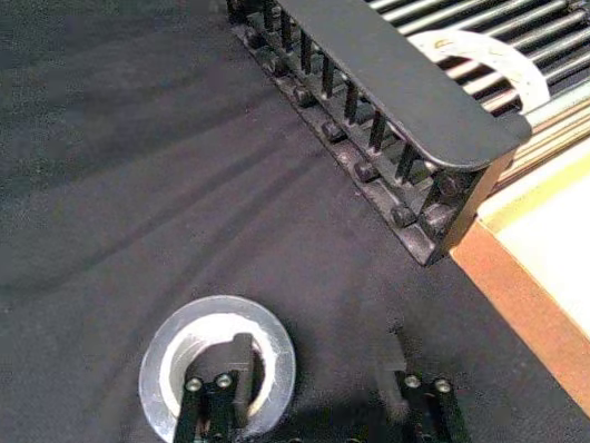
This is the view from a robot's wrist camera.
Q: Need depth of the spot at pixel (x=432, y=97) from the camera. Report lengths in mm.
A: 151
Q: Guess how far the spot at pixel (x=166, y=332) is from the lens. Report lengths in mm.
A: 178
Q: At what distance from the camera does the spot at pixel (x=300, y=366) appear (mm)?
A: 191
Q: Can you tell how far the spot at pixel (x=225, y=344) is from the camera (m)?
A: 0.197
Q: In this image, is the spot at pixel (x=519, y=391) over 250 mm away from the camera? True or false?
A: False.
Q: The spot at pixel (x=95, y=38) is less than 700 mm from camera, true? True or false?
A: True.
